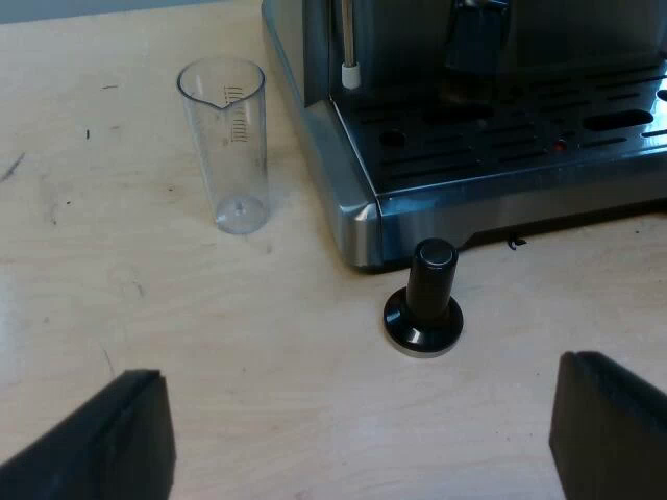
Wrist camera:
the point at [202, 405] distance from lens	358 millimeters
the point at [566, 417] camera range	113 millimeters
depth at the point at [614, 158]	428 millimeters
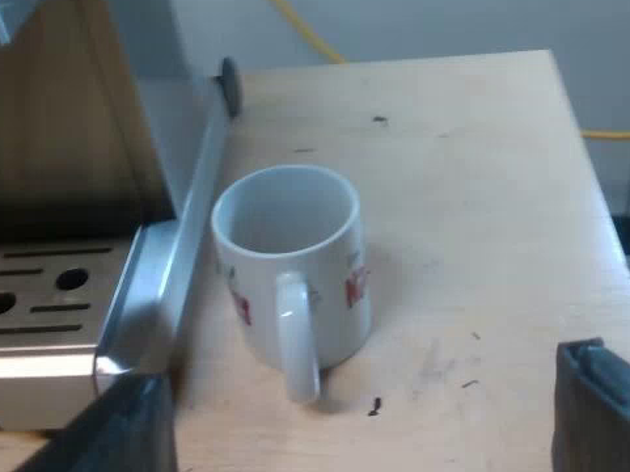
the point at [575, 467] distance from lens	108 millimeters
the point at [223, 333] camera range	509 millimeters
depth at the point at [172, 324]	475 millimeters
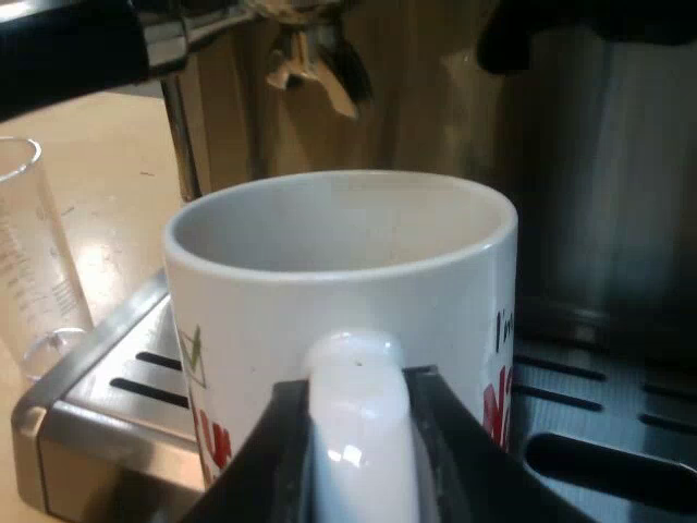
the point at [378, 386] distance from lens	104 millimeters
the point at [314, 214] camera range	189 millimeters
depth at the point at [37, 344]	333 millimeters
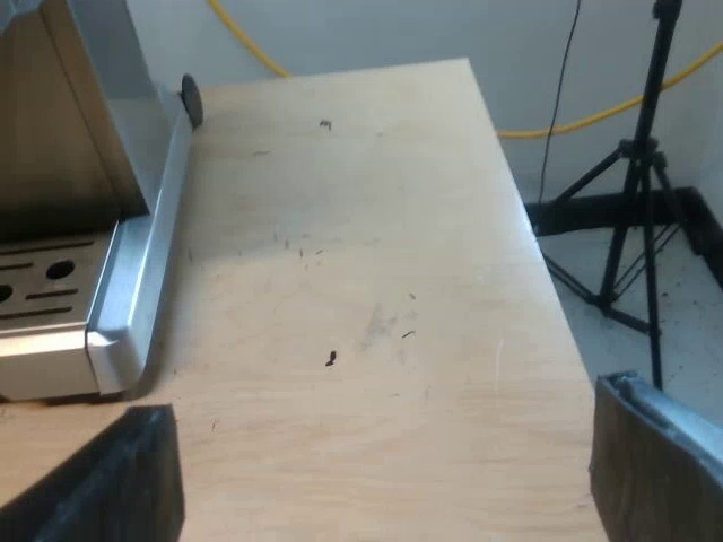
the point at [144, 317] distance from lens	457 millimeters
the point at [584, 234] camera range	1691 millimeters
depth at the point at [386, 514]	386 millimeters
